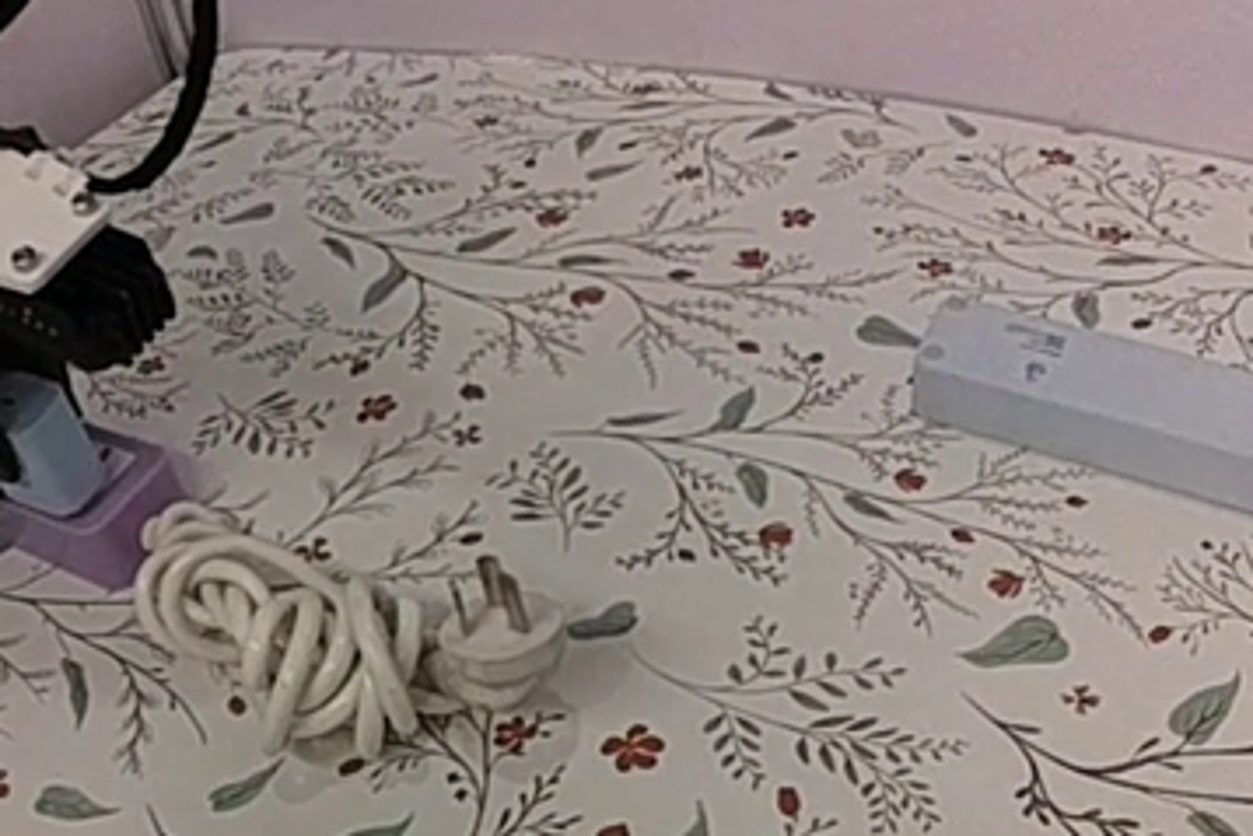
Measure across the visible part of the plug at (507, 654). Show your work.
Physical size ≈ 3.1 cm
Endpoints: (456, 616), (543, 681)
Size in pixels = √((543 − 456)² + (681 − 616)²) = 109 px
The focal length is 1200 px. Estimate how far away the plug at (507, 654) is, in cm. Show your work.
Distance = focal length × physical size ÷ size in pixels = 1200 × 3.1 ÷ 109 = 34.1 cm
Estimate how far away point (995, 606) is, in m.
0.35
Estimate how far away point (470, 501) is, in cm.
42.5
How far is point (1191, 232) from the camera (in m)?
0.48
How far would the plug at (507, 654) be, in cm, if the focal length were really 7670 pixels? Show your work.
Distance = focal length × physical size ÷ size in pixels = 7670 × 3.1 ÷ 109 = 218.1 cm
